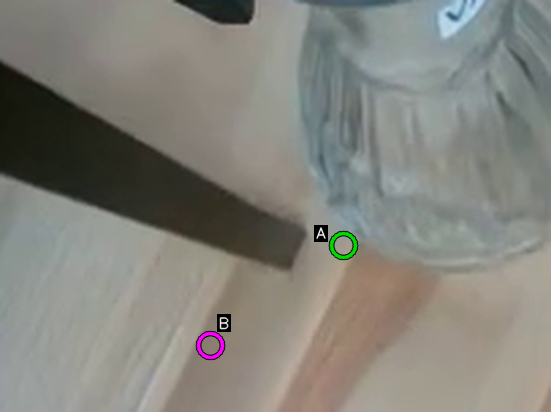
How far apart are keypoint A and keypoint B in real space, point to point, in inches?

1.6

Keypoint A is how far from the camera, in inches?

8.8

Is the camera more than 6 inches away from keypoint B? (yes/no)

Yes

